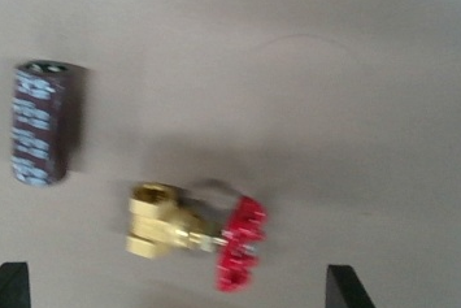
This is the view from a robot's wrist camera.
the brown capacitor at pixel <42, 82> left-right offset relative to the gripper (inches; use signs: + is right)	-2.8
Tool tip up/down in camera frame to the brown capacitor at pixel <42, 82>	up
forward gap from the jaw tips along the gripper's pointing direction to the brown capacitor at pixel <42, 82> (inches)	3.5
